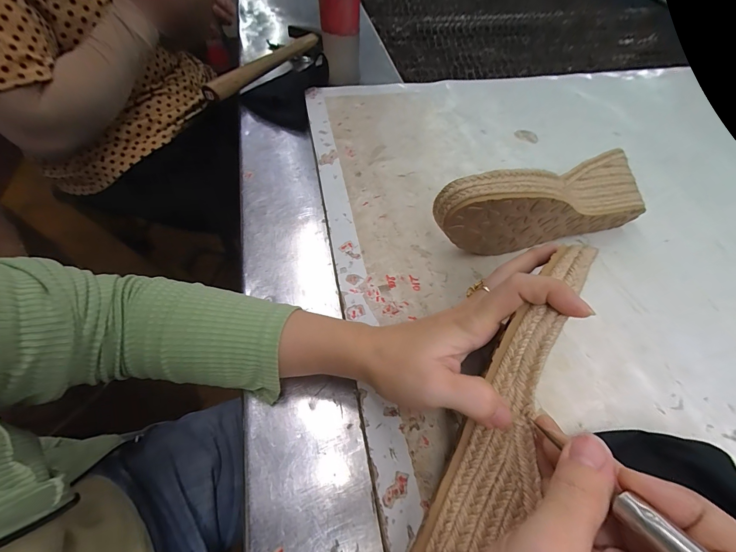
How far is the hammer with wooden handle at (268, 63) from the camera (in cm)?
53.3
